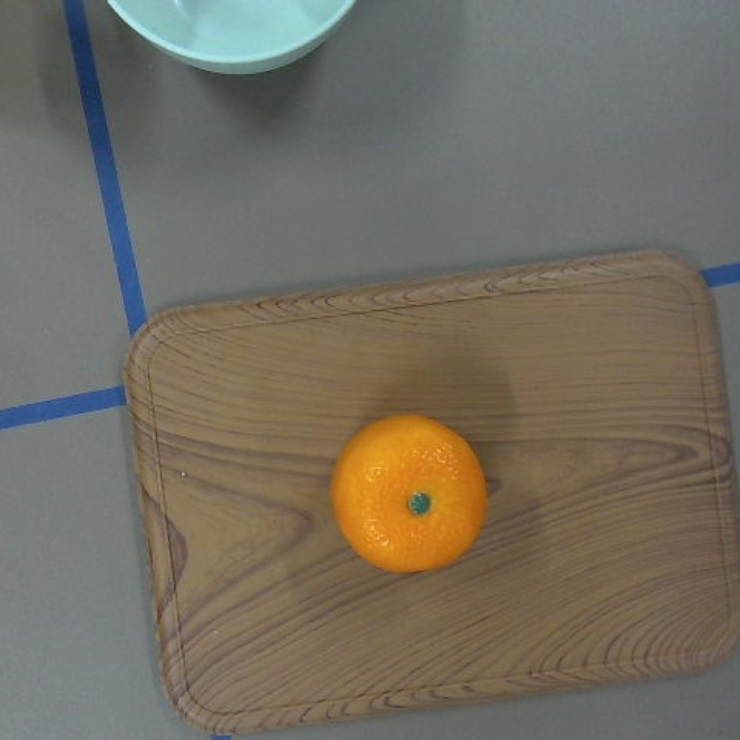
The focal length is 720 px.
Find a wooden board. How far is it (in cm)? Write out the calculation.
Location: (605, 355)
Edges: (147, 528), (731, 455)
Size in pixels = sqrt((731 - 147)^2 + (528 - 455)^2) = 589 px
Actual size: about 29.7 cm
Depth = focal length * actual size / size in pixels = 720 * 29.7 / 589 = 36.3 cm
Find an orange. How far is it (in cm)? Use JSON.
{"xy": [412, 494], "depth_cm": 30.6}
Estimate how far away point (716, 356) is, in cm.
36.5
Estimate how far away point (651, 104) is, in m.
0.377
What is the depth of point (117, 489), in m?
0.363
